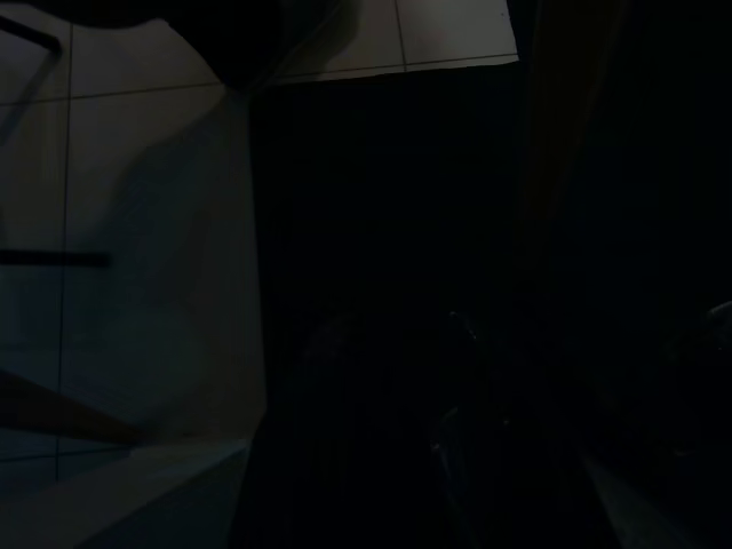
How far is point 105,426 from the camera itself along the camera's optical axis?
0.651 metres

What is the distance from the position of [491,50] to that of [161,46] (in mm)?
614

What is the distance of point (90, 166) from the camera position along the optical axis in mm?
813

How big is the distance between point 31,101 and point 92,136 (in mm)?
143

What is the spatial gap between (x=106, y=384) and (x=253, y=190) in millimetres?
400

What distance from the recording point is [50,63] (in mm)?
852

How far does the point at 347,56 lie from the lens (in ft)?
2.770

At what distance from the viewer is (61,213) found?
799 mm

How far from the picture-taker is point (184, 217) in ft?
2.609

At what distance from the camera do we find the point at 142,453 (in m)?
0.660

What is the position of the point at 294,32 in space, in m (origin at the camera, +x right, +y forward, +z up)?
(-0.127, 0.780, 0.415)

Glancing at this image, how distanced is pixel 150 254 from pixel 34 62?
17.66 inches

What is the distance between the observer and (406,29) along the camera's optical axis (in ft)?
2.803

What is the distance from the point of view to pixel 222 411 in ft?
2.365

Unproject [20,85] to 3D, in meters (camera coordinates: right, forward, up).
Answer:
(-0.649, 0.844, 0.353)

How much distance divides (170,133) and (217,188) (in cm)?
14.1

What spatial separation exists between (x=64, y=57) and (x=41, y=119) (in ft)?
0.423

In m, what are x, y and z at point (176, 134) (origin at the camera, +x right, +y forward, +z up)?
(-0.346, 0.822, 0.254)
